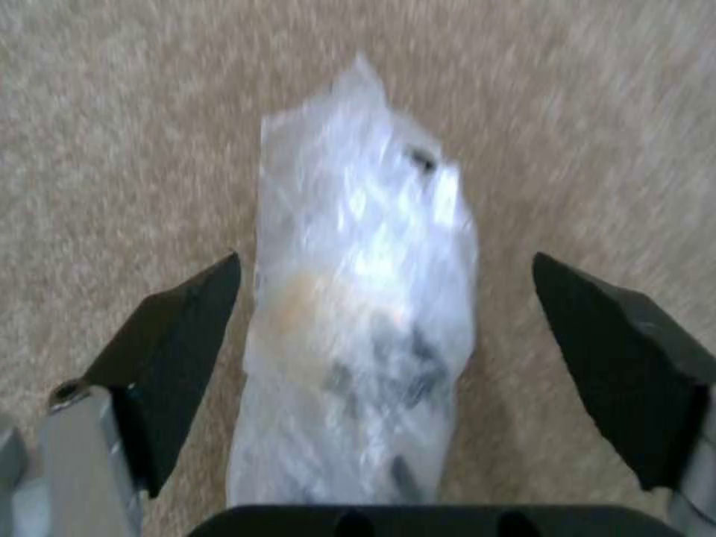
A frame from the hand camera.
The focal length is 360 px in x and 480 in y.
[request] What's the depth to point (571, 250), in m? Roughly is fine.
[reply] That's 0.28 m.
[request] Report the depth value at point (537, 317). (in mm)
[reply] Point (537, 317) sits about 263 mm away.
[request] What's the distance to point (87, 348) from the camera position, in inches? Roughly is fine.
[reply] I'd estimate 10 in.
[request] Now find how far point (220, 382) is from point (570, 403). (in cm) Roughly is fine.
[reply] I get 24 cm.
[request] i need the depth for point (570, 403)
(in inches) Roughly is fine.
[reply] Maybe 10 in.
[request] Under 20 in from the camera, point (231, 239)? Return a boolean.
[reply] True
